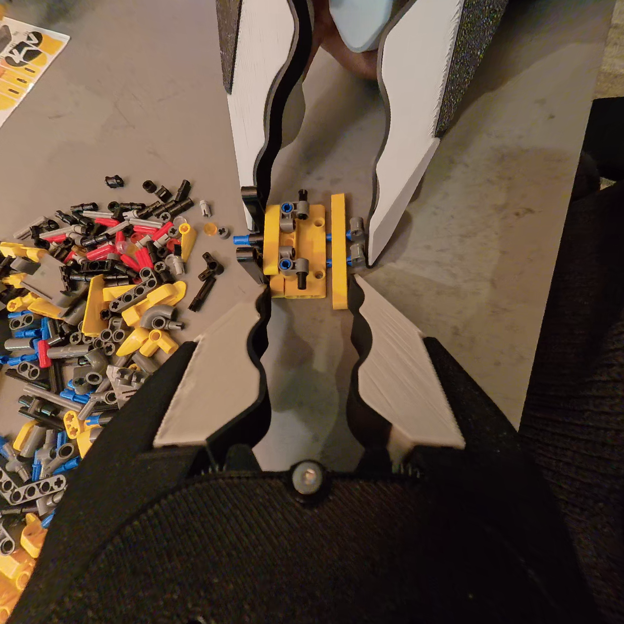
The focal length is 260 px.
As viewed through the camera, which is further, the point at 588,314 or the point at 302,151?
the point at 302,151

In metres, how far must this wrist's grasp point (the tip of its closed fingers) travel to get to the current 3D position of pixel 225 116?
0.145

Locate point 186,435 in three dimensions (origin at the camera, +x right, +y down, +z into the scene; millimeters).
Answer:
(-31, 30, 64)

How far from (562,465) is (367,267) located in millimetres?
131

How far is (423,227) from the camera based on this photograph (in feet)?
0.512

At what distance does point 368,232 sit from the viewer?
0.444 ft

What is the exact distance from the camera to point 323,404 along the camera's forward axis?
140 mm

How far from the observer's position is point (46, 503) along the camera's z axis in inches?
5.30

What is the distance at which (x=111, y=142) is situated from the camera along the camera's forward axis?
0.192 metres

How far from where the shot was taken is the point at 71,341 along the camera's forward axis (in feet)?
0.511

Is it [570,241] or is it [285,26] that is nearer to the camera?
[285,26]

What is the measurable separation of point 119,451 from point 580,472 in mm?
176

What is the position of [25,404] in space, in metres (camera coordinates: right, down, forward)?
(-0.162, 0.053, 0.148)

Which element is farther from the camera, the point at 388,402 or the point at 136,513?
the point at 388,402

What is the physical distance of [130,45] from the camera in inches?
8.34

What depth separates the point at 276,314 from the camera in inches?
6.02

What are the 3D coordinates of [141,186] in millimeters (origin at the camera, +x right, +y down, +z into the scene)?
(-118, -87, 181)

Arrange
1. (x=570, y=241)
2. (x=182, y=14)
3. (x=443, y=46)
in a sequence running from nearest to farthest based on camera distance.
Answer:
1. (x=443, y=46)
2. (x=570, y=241)
3. (x=182, y=14)

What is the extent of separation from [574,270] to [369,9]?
0.530 feet

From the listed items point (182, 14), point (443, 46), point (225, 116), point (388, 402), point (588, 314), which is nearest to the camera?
point (388, 402)

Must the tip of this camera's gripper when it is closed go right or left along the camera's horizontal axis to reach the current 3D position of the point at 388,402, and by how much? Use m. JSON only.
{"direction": "right", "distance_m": 0.021}

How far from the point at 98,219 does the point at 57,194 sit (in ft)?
0.156

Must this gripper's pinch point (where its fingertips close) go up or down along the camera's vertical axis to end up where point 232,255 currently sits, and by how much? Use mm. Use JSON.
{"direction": "up", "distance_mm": 21}

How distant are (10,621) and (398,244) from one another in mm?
174

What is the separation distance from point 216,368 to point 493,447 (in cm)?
7.7

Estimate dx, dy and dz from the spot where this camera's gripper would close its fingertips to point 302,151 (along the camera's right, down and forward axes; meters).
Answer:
(-0.007, -0.094, 0.023)

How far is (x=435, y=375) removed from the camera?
0.080 metres
